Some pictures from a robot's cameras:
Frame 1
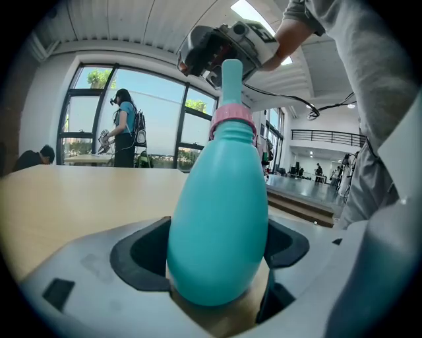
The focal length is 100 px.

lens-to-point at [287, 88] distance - 5.7 feet
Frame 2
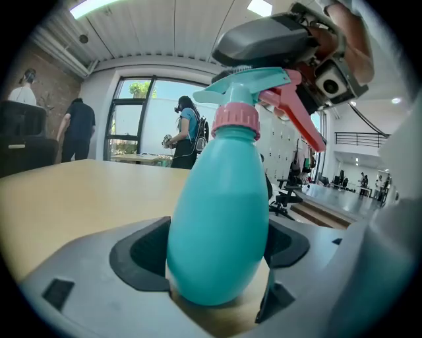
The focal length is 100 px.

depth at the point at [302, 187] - 8.8 feet
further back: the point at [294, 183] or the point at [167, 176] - the point at [294, 183]
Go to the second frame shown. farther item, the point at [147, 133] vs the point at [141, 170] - the point at [147, 133]
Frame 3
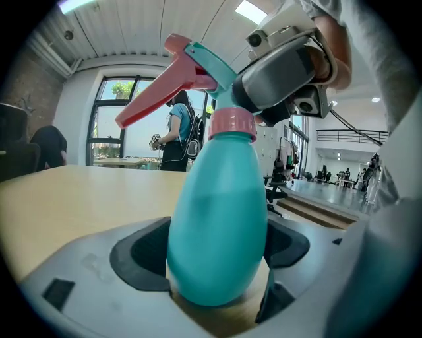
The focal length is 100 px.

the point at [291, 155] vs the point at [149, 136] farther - the point at [291, 155]
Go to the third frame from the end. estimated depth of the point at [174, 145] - 7.1 feet
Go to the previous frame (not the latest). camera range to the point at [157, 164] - 6.1 feet
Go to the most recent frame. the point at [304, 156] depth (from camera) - 15.9 feet
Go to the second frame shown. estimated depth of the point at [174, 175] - 1.6 feet
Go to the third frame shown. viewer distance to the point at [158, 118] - 6.2 feet
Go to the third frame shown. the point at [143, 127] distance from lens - 5.9 feet
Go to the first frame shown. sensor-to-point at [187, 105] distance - 7.0 feet
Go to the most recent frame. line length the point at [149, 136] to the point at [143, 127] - 0.8 feet
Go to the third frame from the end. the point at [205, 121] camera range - 8.2 feet
